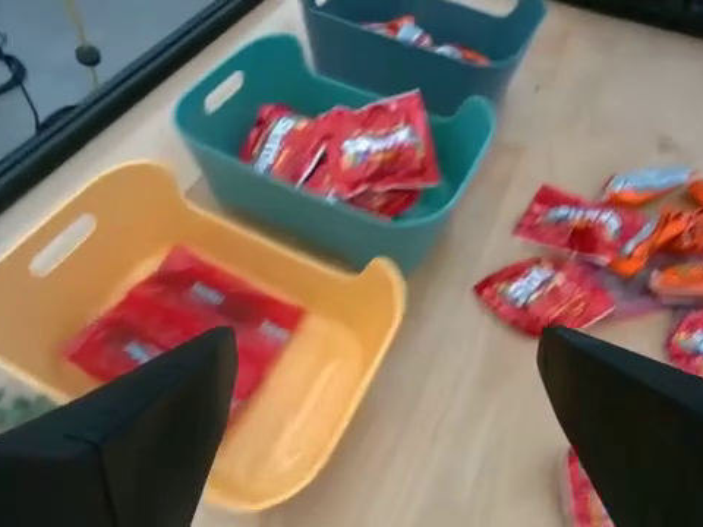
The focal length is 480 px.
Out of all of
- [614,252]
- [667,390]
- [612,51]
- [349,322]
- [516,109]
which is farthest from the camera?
[612,51]

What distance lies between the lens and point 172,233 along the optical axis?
32.9 centimetres

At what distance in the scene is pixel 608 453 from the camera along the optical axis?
0.082 m

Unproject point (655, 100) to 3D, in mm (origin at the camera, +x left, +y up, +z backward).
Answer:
(-308, 166, -481)

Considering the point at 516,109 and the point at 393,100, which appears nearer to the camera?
the point at 393,100

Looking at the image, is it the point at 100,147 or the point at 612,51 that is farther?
the point at 612,51

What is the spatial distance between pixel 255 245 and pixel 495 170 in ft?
0.753

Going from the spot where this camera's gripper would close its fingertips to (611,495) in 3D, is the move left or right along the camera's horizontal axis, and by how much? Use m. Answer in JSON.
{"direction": "right", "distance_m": 0.036}

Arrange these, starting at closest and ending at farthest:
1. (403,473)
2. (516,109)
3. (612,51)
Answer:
1. (403,473)
2. (516,109)
3. (612,51)

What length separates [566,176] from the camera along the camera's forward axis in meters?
0.413

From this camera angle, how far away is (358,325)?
297mm

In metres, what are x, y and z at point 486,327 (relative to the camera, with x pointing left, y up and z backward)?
(-0.092, -0.044, -0.324)

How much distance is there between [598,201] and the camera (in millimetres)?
390

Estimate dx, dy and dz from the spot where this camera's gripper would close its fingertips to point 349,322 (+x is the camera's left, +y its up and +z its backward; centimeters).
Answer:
(1.1, -1.8, -19.2)

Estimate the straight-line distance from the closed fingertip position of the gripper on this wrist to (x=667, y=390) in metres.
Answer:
0.054

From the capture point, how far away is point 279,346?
0.297 meters

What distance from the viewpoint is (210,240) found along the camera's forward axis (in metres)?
0.319

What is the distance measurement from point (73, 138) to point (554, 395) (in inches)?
16.98

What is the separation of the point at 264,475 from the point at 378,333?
100 mm

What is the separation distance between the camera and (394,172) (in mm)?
338

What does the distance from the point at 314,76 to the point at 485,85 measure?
14.0 centimetres

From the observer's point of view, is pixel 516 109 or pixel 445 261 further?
pixel 516 109

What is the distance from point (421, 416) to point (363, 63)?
0.296 m

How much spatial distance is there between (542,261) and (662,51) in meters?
0.373

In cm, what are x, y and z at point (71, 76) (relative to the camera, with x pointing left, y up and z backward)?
(106.1, 70.6, -177.8)

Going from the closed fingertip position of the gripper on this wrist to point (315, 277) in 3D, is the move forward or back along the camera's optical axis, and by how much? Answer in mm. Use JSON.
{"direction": "forward", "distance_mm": 181}

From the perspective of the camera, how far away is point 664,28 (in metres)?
0.560
